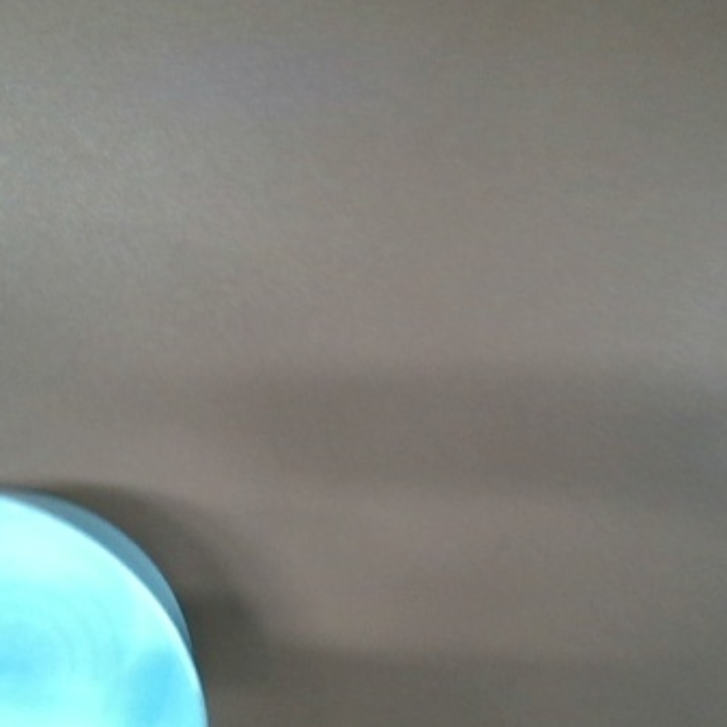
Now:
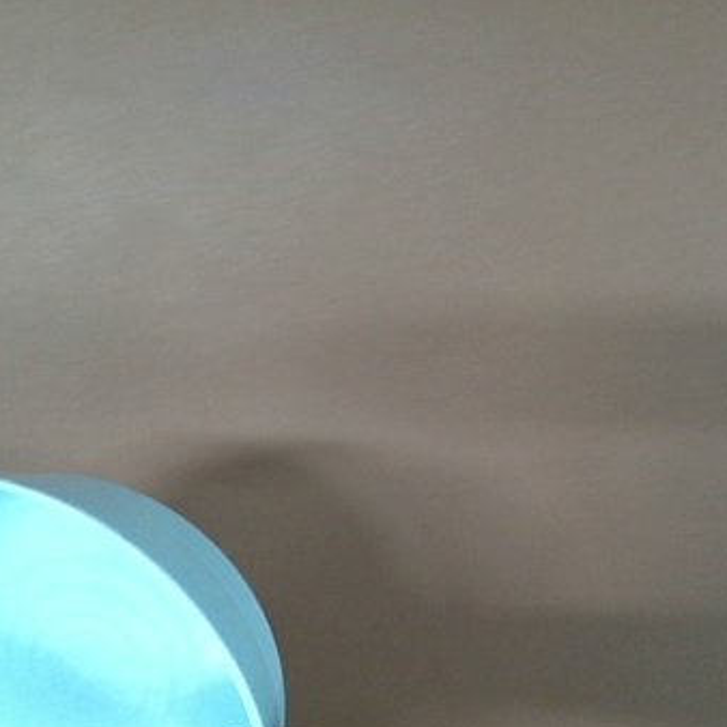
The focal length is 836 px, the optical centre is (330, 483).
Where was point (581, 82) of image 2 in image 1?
[46, 129]
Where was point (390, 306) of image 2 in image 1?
out of view
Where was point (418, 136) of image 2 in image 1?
out of view
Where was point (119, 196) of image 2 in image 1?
out of view
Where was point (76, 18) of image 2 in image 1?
out of view
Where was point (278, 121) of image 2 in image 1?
out of view
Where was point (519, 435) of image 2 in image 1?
out of view
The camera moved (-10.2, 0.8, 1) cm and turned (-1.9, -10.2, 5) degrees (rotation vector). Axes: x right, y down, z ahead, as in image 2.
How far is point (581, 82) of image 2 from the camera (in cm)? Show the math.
Match in image 1: (46, 129)
Lens distortion: small
Without the rotation = (46, 129) rotated by (1.9, 10.2, -5) degrees = (172, 132)
Parallax in x = 172 − 581 = -409 px
Pixels from centre = 172 − 330 = -158 px
Depth = (focal length × move right − pixels from centre × move ahead) ÷ parallax = (836 × (-10.2) − (-158) × 1) ÷ (-409) = (-8527.2 − (-158)) ÷ (-409) = -8369.2 ÷ (-409) = 20.5 cm
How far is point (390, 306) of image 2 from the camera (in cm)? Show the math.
Match in image 1: out of view, so can't triangulate
Estimated depth ≈ 22.1 cm
